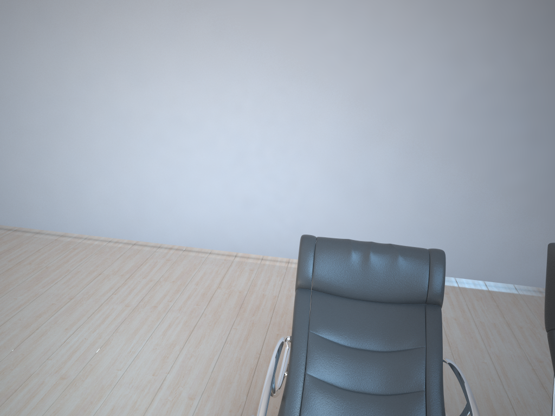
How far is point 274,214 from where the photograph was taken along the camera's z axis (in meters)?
4.31

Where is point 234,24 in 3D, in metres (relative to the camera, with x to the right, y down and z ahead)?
(-0.35, -1.48, 3.86)

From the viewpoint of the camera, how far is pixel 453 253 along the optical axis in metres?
4.17

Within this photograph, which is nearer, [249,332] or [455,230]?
[249,332]

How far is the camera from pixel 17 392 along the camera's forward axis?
2.63 meters

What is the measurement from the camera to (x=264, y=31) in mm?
3846

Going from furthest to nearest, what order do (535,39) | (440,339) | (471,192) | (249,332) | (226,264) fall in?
1. (226,264)
2. (471,192)
3. (535,39)
4. (249,332)
5. (440,339)

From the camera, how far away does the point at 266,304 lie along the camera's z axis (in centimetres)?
369

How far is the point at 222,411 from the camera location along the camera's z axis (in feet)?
8.48

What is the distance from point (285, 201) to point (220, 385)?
1873mm

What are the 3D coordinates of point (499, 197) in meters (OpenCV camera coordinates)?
(1.84, -0.09, 3.97)

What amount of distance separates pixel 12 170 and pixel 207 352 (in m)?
2.86

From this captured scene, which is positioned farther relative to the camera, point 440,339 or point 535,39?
point 535,39

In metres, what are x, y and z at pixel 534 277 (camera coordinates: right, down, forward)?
(2.21, 0.60, 4.13)

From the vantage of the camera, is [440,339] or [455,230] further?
[455,230]

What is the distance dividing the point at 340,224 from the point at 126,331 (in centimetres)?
199

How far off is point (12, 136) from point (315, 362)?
3758 mm

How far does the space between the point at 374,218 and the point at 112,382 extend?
246 cm

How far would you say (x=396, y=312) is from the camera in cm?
233

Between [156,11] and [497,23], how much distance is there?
265cm

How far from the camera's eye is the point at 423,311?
7.62 feet

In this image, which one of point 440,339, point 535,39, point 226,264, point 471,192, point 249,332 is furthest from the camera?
point 226,264

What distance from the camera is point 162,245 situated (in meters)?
4.58
